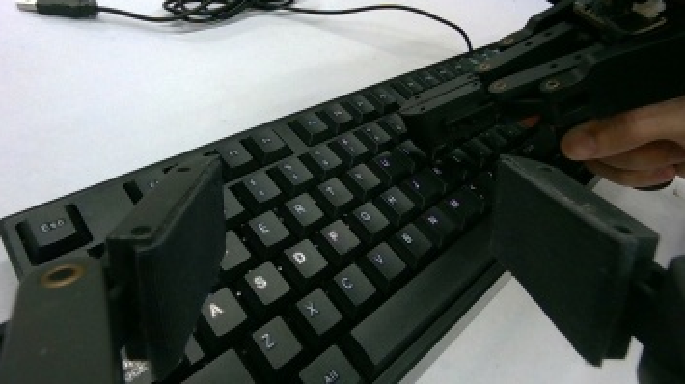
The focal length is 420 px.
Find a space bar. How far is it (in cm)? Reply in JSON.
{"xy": [402, 319], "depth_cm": 16.1}
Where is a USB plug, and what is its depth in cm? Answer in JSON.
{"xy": [51, 4], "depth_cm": 25.7}
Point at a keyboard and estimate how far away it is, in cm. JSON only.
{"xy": [357, 263], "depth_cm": 17.7}
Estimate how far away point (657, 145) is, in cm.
20.6
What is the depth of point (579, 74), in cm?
17.4
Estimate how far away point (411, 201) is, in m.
0.209
